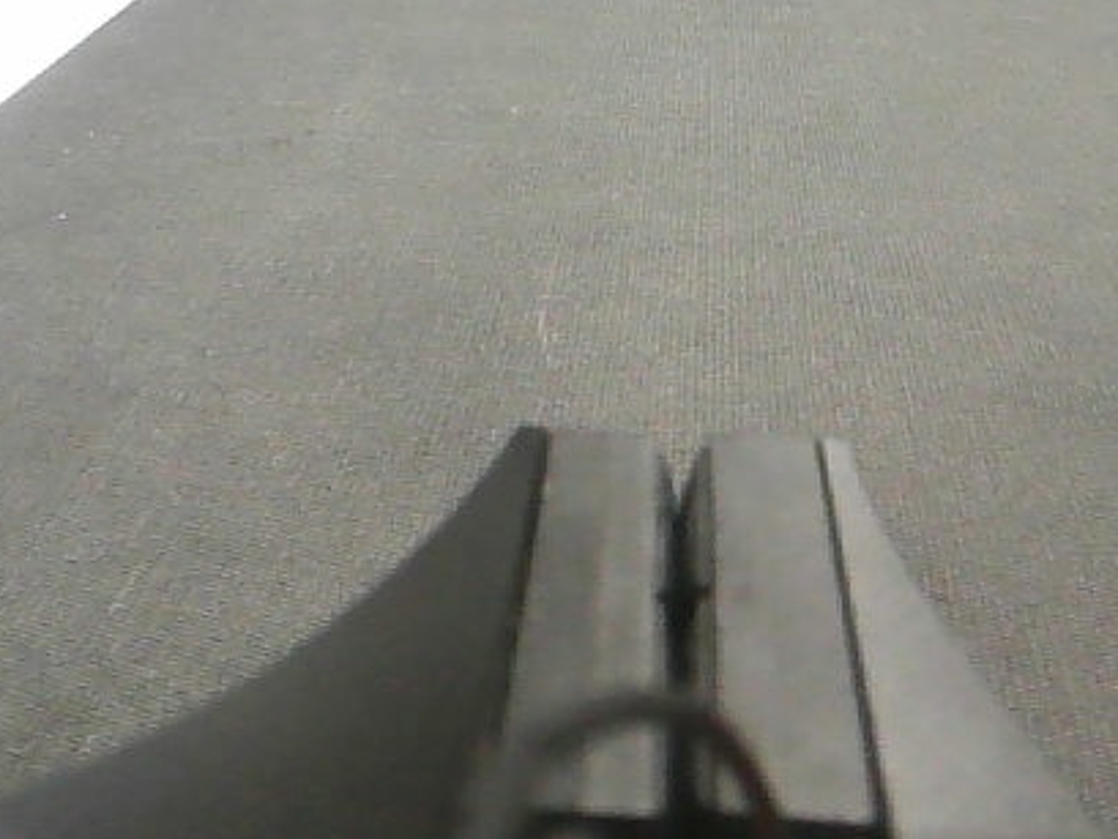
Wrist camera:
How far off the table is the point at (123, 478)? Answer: Its height is 0 mm.
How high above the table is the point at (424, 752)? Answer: Its height is 149 mm.
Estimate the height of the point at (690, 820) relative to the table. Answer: Its height is 141 mm.
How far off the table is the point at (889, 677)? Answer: It's 141 mm up.
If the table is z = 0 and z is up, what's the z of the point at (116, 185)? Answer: Its height is 0 mm.
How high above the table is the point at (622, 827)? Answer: Its height is 143 mm.
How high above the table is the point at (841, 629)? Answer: Its height is 140 mm.
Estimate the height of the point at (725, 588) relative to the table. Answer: Its height is 141 mm.
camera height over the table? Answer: It's 204 mm up.
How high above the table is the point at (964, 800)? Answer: It's 144 mm up.
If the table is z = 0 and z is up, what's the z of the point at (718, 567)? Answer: Its height is 141 mm.
